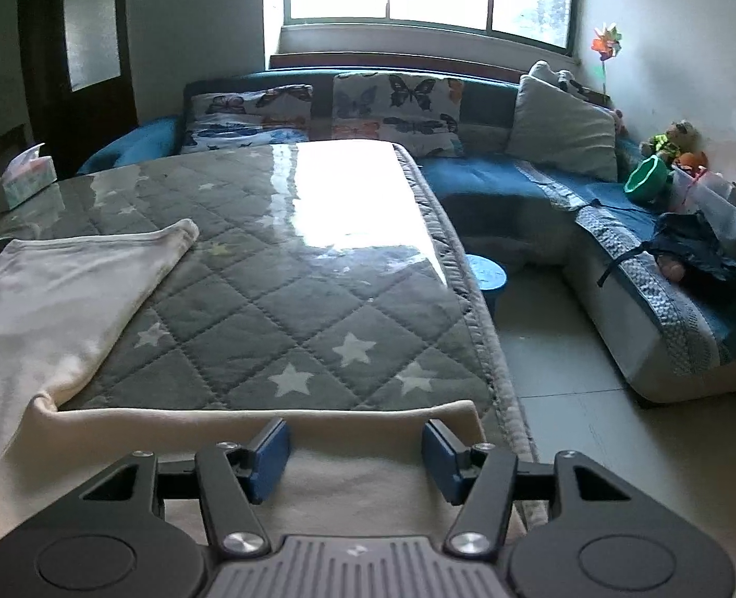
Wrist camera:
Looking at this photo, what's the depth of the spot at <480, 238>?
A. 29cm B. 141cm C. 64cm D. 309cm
B
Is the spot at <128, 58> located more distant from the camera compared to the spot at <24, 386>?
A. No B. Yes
B
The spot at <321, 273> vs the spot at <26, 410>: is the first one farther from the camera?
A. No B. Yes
B
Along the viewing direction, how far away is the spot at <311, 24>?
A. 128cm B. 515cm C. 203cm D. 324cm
C
